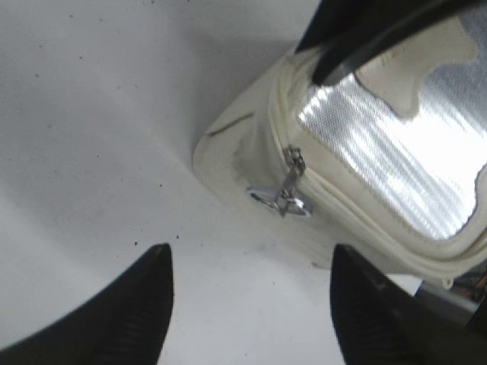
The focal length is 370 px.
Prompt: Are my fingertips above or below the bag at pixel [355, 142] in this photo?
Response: below

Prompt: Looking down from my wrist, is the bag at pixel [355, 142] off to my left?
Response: no

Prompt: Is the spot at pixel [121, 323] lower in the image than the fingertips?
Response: yes

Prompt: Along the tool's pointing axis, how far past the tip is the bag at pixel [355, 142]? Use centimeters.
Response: 7 centimeters

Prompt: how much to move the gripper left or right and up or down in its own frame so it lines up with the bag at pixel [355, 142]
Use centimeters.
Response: right by 5 centimeters and up by 3 centimeters

